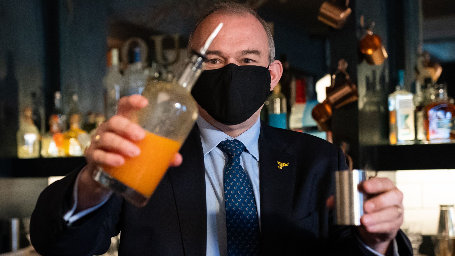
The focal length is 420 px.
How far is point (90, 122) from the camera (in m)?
2.66
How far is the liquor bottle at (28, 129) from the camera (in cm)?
255.7
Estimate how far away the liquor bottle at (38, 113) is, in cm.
273.6
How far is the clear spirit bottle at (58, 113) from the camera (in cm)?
268.6
